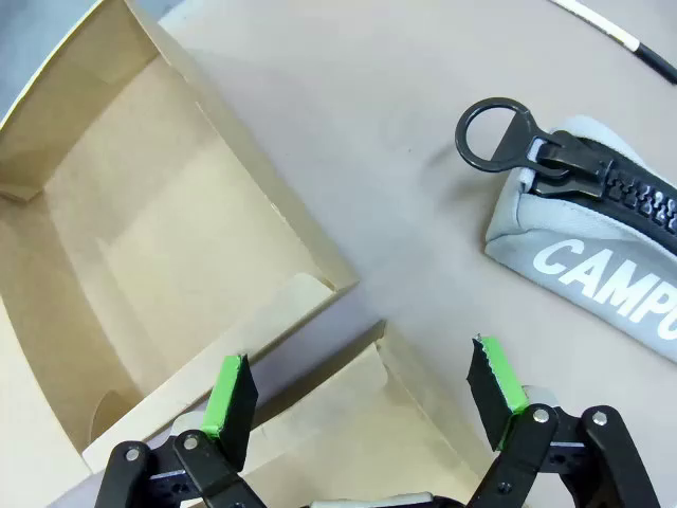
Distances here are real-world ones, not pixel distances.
Report the point-to-point distance between pixel (598, 256) and pixel (311, 65). A rough figure will do. Say it as you would aloud.
Two hundred twenty-nine millimetres.
how far away is pixel (254, 64) from pixel (115, 333)
A rough figure will do. Say it as you would aloud.
Two hundred thirty-four millimetres.
If you stretched a string from pixel (298, 174) straight to pixel (632, 277), how long would it be? A rough figure will do. Say it as you would aloud.
Two hundred twenty-four millimetres.
How far is pixel (298, 174) from where the picture was taken? A rough figure will do. Say it as you would aloud.
Two hundred fifty millimetres.
